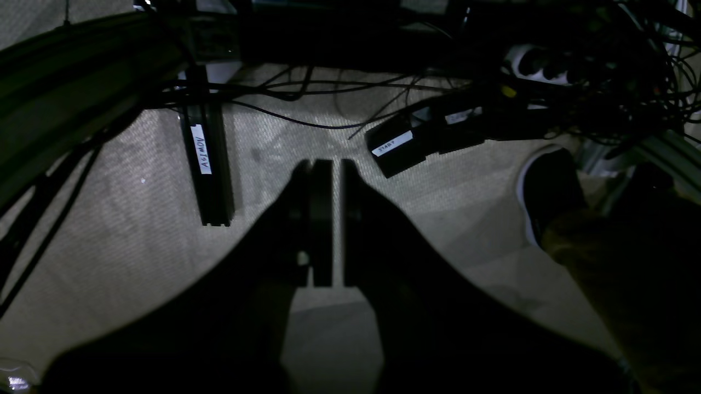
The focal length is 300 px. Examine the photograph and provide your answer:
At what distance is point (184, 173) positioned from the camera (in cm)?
56.5

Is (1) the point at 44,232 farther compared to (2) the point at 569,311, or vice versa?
(2) the point at 569,311

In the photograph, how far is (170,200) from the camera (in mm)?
592

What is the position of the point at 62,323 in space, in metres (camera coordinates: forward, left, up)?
(0.752, 0.735, -0.322)

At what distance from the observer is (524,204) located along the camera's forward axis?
696 mm

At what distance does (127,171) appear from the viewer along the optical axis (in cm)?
54.9

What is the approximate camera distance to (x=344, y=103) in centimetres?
53.5

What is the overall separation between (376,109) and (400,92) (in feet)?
0.17

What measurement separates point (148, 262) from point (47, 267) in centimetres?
21.0

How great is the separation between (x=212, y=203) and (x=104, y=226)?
0.25 metres

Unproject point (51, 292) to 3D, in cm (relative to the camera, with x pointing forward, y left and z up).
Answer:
(68.9, 69.7, -22.2)

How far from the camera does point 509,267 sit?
2.688 feet

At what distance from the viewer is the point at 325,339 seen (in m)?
0.88

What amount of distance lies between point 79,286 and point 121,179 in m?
0.34

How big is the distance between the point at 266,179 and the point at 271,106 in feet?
0.47

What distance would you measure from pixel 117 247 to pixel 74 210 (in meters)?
0.11

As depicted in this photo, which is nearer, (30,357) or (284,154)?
(284,154)

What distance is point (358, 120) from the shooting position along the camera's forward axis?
0.56 metres

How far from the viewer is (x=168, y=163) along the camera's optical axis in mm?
551

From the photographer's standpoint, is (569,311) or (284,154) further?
(569,311)

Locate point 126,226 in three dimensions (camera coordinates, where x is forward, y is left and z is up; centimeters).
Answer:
(61.2, 45.9, -5.9)
